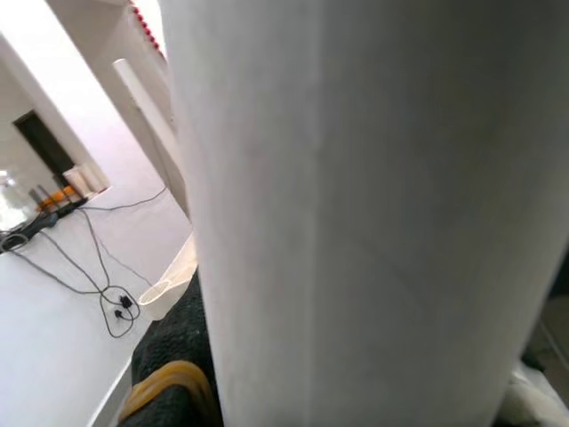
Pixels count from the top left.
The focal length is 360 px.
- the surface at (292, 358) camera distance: 5.5 cm
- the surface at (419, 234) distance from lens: 4.5 cm
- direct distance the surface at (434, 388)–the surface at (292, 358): 2.2 cm
